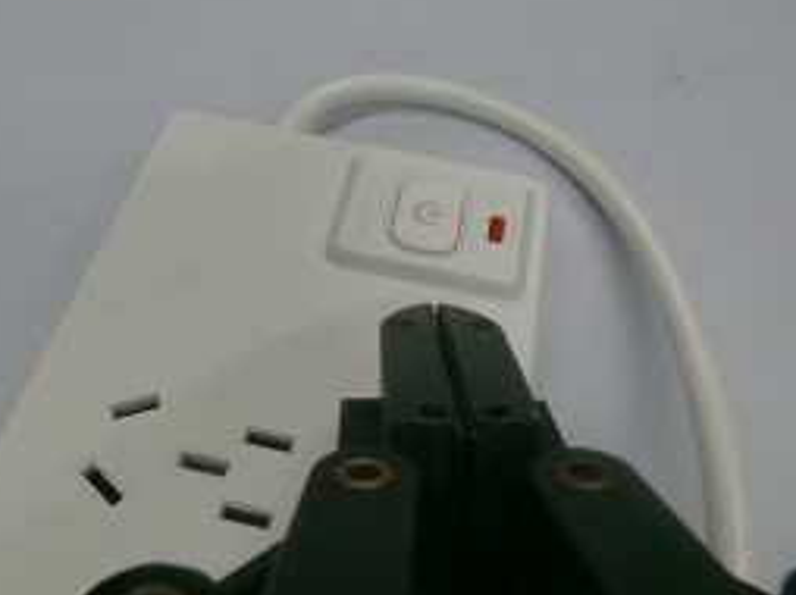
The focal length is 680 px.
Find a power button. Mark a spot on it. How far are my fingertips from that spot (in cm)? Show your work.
Where the fingertips would meet: at (422, 371), depth ≈ 11.4 cm
Power button: at (430, 208), depth ≈ 13.7 cm
Ahead = object depth − fingertip depth = 13.7 − 11.4 = 2.3 cm
Right of the fingertips ≈ 0.4 cm
Down from the fingertips ≈ -3.1 cm
Straight-line distance = √(ahead² + right² + down²) = √(2.3² + 0.4² + (-3.1)²) = 3.9 cm
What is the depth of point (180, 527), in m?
0.105
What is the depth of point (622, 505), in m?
0.068
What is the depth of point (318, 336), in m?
0.123
